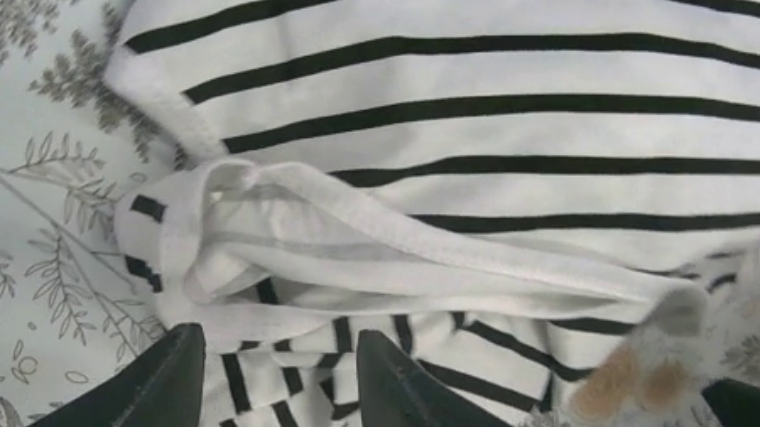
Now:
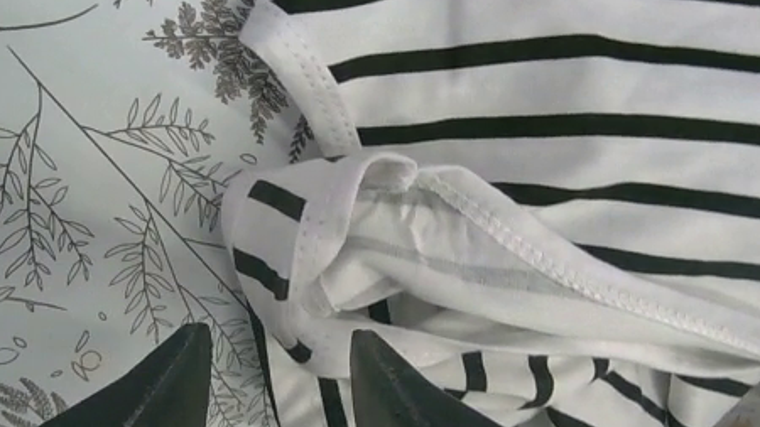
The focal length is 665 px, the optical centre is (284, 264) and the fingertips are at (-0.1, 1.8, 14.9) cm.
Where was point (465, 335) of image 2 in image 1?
[330, 305]
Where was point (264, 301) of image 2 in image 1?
[149, 295]
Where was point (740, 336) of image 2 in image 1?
[580, 279]
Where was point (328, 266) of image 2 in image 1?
[195, 259]
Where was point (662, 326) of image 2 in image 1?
[503, 277]
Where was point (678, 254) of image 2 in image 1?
[509, 213]
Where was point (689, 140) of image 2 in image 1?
[497, 115]
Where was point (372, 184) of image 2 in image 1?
[227, 187]
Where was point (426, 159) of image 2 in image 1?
[273, 159]
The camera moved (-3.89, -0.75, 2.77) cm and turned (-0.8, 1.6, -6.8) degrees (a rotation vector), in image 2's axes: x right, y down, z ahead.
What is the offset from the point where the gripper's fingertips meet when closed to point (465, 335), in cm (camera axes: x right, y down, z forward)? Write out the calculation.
In image 1: (330, 305)
Lens distortion: small
Corrected for the turn = (330, 305) rotated by (0.8, -1.6, 6.8) degrees = (307, 300)
Parallax in x = 307 − 465 = -158 px
Pixels from centre = 307 − 284 = 23 px
Depth = (focal length × move right − pixels from centre × move ahead) ÷ parallax = (665 × (-3.89) − 23 × 2.77) ÷ (-158) = (-2586.85 − 63.71) ÷ (-158) = -2650.56 ÷ (-158) = 16.8 cm
Right of the camera = (x − centre x) × depth ÷ focal length = (465 − 284) × 16.8 ÷ 665 = 4.6 cm
Down from the camera = (y − centre y) × depth ÷ focal length = (335 − 264) × 16.8 ÷ 665 = 1.8 cm
From the fingertips = (right, down, depth) − fingertips = (4.6, 1.8, 16.8) − (-0.1, 1.8, 14.9) = (4.7, 0.0, 1.9) cm
Between the fingers? maybe
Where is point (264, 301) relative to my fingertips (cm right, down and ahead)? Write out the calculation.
In image 1: (149, 295)
Lens distortion: small
Corrected for the turn = (149, 295) rotated by (0.8, -1.6, 6.8) degrees = (127, 268)
Parallax in x = 127 − 264 = -137 px
Pixels from centre = 127 − 284 = -157 px
Depth = (focal length × move right − pixels from centre × move ahead) ÷ parallax = (665 × (-3.89) − (-157) × 2.77) ÷ (-137) = (-2586.85 − (-434.89)) ÷ (-137) = -2151.96 ÷ (-137) = 15.7 cm
Right of the camera = (x − centre x) × depth ÷ focal length = (264 − 284) × 15.7 ÷ 665 = -0.5 cm
Down from the camera = (y − centre y) × depth ÷ focal length = (301 − 264) × 15.7 ÷ 665 = 0.9 cm
From the fingertips = (right, down, depth) − fingertips = (-0.5, 0.9, 15.7) − (-0.1, 1.8, 14.9) = (-0.4, -0.9, 0.8) cm
Between the fingers? maybe
